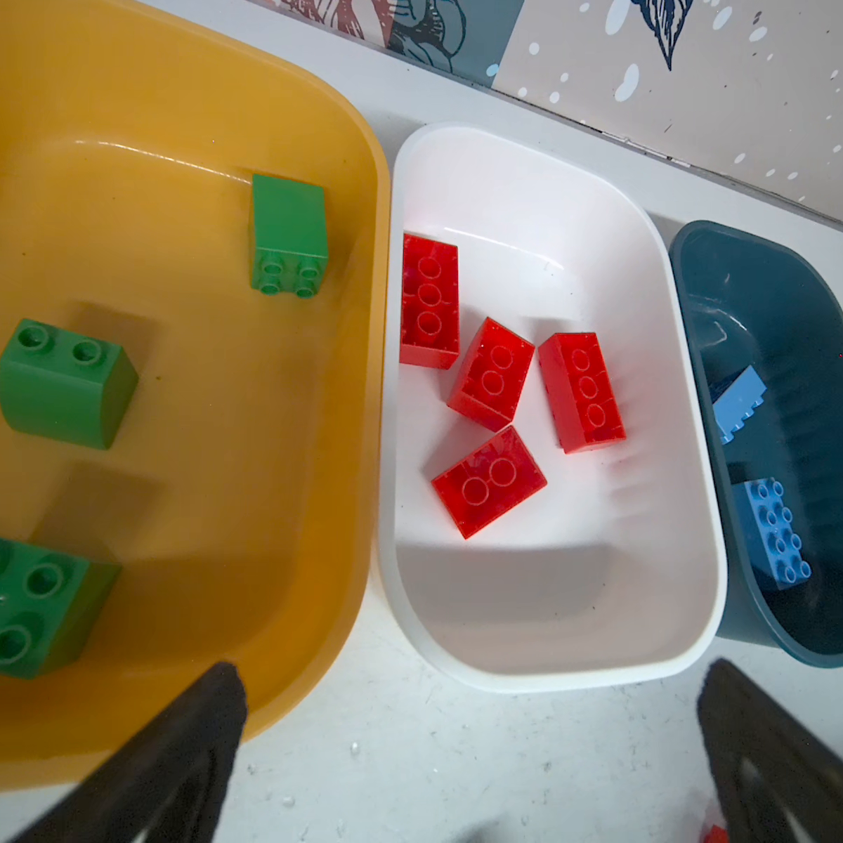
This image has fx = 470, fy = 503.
### Would a stick that only spans the distance from the camera to the small green lego at (286, 235) be long enough to touch the block at (15, 607) from the camera?
yes

### Viewing this photo upside down, on which side of the block at (15, 607) does the small green lego at (286, 235) appear: left or right?
left

### With a depth crop keeping only points closer than some threshold, which of the small green lego at (286, 235) or the block at (15, 607) could be kept while the other is removed?
the block

### If I add a logo on one half, which half keeps it off the part of the yellow container at (33, 147), right or left?
right

### Scanning the photo from the right edge inward, does the block at (15, 607) show up later than the small green lego at (286, 235)?
yes

### Which side edge, left or right, could the yellow container at (33, 147) reach only after the longer sideways trip?
right

